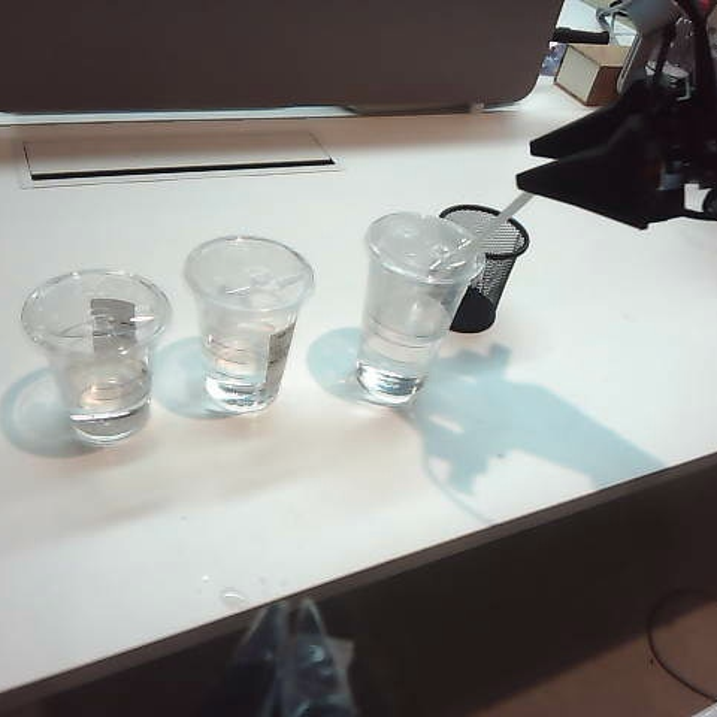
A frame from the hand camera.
How far forward until the jaws are level with the large coffee cup seen at (413, 306)? Answer: Around 42 centimetres to go.
gripper has to go left to reach the large coffee cup seen at (413, 306)? Answer: no
